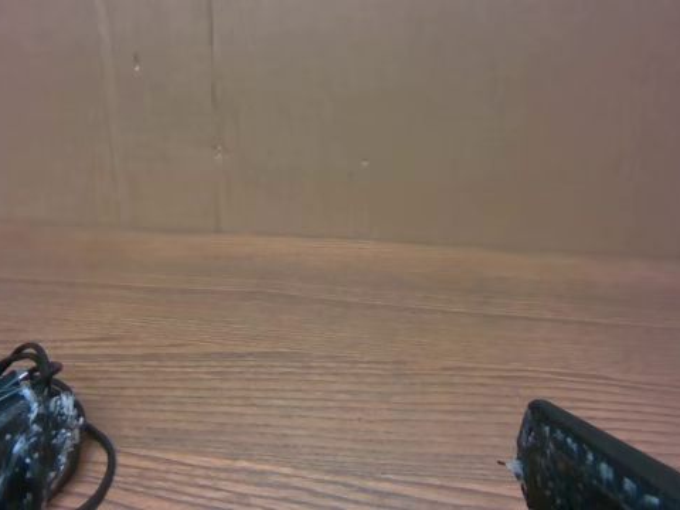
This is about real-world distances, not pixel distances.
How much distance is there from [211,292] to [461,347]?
0.845 feet

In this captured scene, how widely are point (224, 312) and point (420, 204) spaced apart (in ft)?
0.979

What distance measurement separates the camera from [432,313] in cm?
47.6

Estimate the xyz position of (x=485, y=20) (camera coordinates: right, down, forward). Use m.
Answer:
(0.159, -0.259, 0.520)

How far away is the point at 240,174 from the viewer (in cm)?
60.3

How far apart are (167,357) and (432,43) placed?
1.445 feet

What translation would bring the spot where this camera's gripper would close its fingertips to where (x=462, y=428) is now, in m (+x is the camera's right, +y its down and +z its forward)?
(0.096, 0.090, 0.243)

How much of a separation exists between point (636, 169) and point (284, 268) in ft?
1.454

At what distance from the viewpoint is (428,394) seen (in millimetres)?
367

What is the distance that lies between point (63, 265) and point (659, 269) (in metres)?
0.724

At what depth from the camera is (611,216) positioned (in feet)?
2.012

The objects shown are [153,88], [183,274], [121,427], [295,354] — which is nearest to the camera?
[121,427]

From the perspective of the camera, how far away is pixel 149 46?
53.7 cm

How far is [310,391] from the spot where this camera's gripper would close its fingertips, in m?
0.276

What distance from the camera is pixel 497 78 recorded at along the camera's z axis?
0.546 m

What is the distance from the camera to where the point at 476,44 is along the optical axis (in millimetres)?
531

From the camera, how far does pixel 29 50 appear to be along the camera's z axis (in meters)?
0.541

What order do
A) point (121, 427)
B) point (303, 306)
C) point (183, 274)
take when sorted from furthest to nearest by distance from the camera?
point (183, 274), point (303, 306), point (121, 427)

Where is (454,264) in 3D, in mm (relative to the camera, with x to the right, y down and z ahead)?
(139, 11, 581)

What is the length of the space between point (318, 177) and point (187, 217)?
0.633ft

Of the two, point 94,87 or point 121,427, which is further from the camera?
point 94,87

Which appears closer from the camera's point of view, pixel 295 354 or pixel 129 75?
pixel 295 354

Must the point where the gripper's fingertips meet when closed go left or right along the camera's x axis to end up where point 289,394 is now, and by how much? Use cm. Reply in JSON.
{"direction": "left", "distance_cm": 3.0}

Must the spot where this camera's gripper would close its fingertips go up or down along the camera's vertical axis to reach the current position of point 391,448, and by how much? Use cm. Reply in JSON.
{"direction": "down", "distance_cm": 9.7}

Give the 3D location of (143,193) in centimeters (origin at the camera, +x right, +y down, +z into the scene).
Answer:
(-27.3, -8.6, 61.7)

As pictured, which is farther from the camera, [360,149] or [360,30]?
[360,149]

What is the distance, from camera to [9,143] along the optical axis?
593 mm
